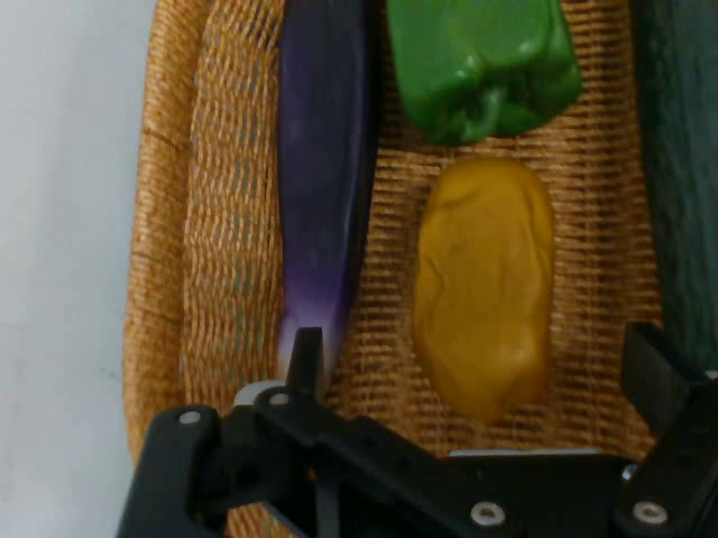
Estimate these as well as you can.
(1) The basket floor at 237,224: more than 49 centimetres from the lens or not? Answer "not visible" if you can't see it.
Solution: Nope
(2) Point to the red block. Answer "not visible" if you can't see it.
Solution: not visible
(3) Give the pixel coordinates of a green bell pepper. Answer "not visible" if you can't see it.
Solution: 482,57
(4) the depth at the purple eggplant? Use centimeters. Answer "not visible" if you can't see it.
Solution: Roughly 25.9 centimetres from the viewpoint.
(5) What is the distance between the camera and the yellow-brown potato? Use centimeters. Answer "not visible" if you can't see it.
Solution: Somewhere near 22.3 centimetres.
